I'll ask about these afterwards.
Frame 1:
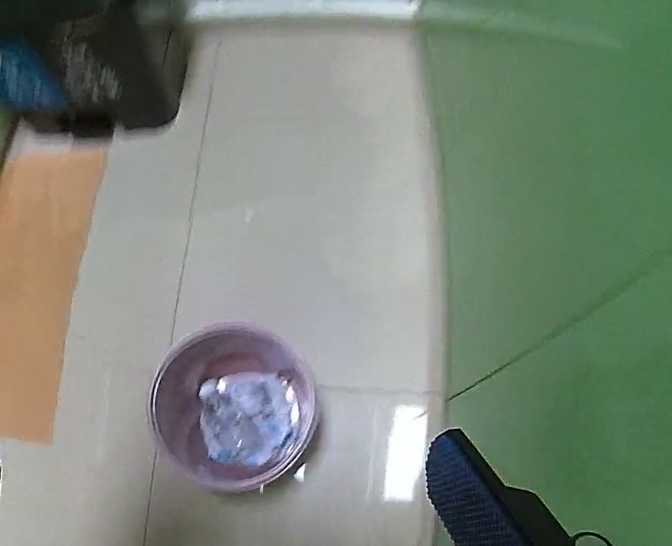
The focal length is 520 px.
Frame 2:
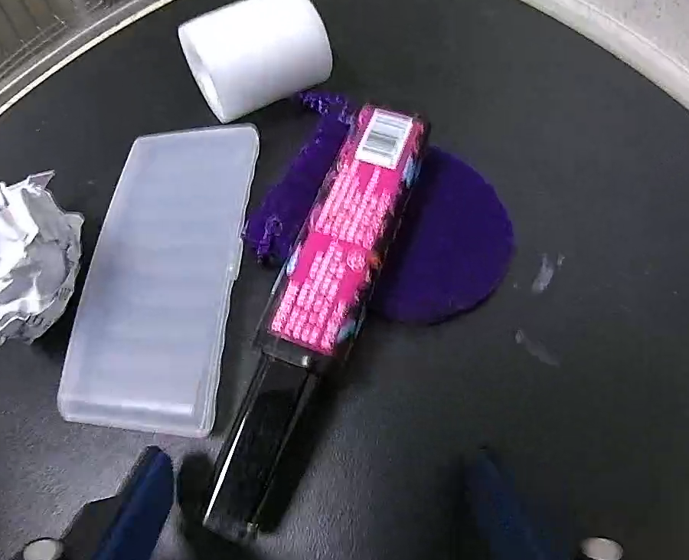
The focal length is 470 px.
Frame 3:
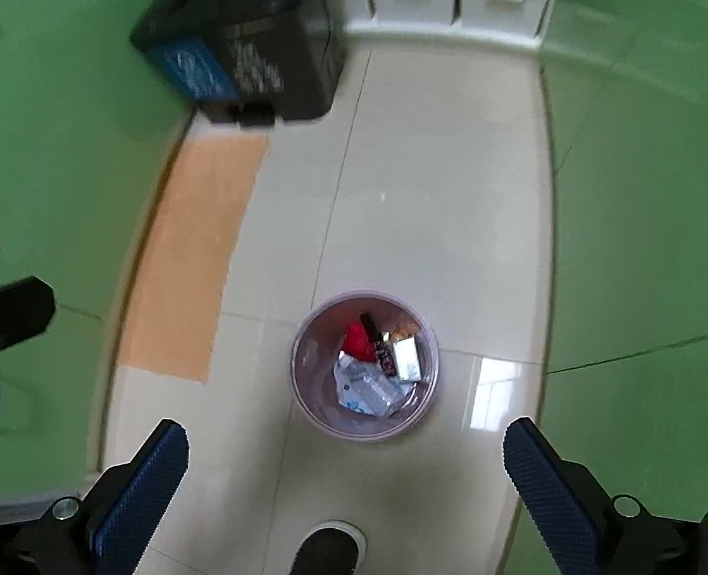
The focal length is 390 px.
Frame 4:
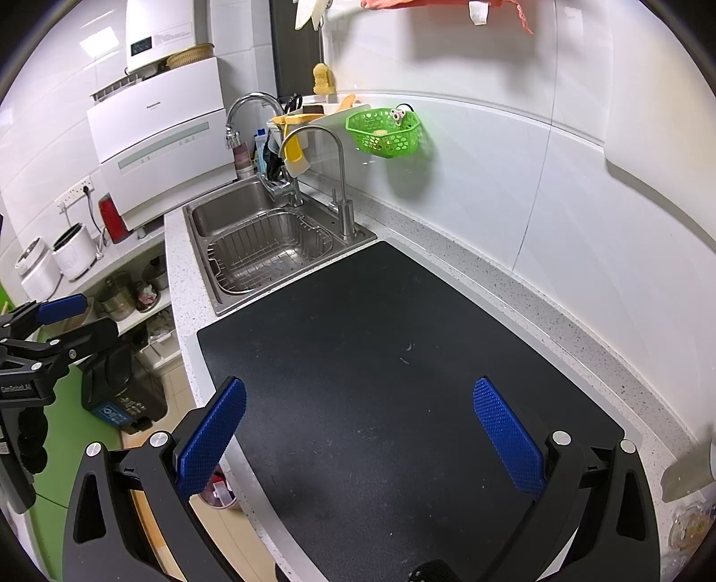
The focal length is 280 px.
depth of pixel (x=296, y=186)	756 millimeters.
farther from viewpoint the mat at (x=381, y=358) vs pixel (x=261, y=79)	Pixel (x=261, y=79).
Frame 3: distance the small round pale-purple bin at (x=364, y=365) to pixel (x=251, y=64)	651 millimeters.
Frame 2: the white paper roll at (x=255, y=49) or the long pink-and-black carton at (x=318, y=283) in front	The long pink-and-black carton.
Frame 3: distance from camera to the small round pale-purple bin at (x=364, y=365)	640 millimeters.
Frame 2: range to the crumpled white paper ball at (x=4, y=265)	102 millimeters.
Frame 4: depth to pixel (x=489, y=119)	322 millimeters.
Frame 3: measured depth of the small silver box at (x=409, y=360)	628 millimeters.
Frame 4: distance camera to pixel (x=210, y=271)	591 millimeters.
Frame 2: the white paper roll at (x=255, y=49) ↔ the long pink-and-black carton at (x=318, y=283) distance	92 millimeters.
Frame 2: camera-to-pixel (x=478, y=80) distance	189 millimeters.
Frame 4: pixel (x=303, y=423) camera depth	335 millimeters.
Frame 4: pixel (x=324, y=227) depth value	690 millimeters.
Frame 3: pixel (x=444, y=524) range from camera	612 millimeters.
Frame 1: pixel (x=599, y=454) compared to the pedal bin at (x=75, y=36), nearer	Pixel (x=599, y=454).
